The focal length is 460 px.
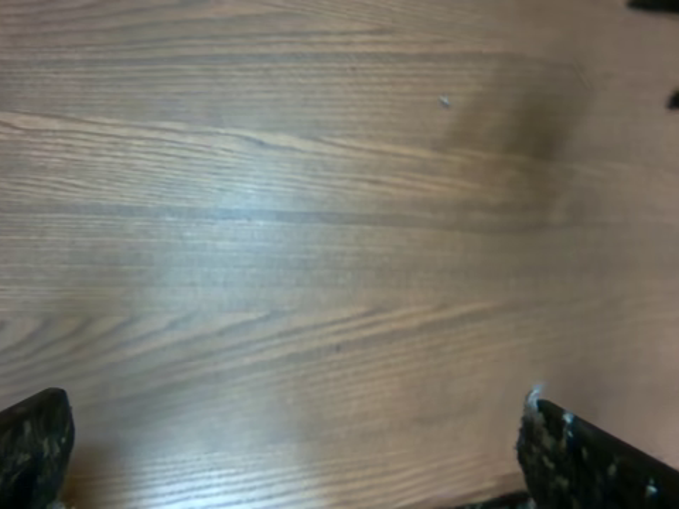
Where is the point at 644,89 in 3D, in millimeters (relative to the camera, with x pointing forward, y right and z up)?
(618, 390, 212)

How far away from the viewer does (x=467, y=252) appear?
49.8cm

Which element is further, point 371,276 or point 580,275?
point 580,275

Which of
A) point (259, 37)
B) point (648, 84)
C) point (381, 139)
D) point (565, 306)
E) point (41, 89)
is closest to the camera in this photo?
point (41, 89)

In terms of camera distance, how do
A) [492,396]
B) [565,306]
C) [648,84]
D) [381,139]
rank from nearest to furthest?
[381,139]
[492,396]
[565,306]
[648,84]

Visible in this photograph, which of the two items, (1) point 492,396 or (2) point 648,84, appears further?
(2) point 648,84

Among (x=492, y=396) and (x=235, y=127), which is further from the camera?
(x=492, y=396)

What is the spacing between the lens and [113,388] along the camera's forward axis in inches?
14.01

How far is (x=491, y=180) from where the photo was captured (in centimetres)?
51.5

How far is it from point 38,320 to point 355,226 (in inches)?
11.13

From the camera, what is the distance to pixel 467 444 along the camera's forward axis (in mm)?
486

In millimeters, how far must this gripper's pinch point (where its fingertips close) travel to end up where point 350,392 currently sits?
356

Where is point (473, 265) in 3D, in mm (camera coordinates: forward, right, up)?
(500, 140, -11)

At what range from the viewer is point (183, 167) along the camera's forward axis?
15.22 inches

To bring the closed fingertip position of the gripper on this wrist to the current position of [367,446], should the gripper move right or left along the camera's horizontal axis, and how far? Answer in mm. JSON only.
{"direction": "right", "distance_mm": 34}

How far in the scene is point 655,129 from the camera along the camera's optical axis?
0.62 metres

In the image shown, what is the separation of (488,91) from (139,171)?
14.95 inches

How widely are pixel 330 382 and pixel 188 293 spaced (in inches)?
6.08

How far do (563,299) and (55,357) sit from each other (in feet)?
1.71

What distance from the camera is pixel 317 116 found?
439mm

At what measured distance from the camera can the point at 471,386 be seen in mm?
491

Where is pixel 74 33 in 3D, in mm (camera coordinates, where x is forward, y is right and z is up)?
(357, -217, 182)

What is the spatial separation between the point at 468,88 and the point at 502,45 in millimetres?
74

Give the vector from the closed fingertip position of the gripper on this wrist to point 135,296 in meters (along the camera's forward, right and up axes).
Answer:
(0.271, -0.160, -0.001)

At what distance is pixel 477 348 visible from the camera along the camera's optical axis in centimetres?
49.6

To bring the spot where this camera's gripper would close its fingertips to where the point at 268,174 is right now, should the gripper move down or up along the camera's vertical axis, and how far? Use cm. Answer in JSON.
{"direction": "up", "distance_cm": 10.7}

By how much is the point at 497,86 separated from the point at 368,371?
343 mm
